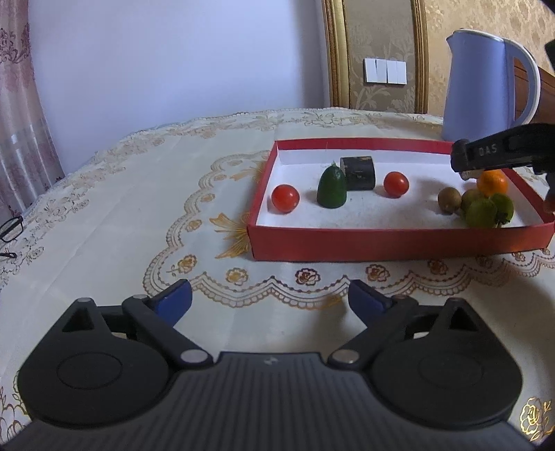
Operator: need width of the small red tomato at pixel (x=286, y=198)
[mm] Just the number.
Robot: 26
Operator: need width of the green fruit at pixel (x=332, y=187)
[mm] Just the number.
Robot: 27
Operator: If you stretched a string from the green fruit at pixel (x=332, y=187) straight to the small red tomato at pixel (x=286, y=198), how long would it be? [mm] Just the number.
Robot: 45
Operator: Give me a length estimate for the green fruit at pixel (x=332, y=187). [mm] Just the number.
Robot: 41
